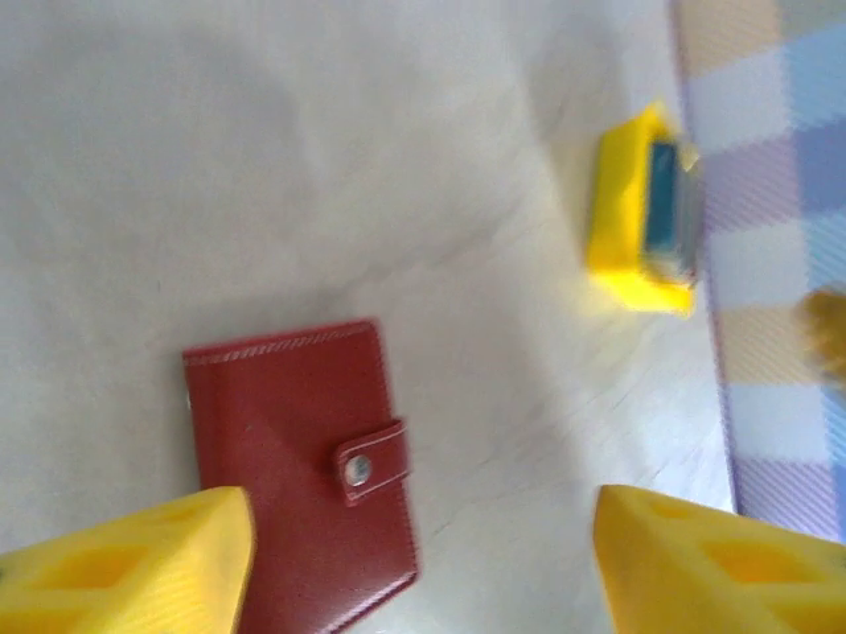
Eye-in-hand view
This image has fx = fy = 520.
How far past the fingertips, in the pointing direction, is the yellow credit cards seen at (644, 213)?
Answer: 10.6 inches
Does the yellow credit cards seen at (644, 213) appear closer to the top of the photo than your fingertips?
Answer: yes
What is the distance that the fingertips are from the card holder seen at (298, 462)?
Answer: 3.6 inches
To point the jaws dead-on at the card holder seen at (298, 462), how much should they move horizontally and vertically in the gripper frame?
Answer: 1.6 inches to the left and 1.9 inches down
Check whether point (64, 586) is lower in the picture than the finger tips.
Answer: yes
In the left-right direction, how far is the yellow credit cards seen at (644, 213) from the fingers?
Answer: 6.0 inches to the right
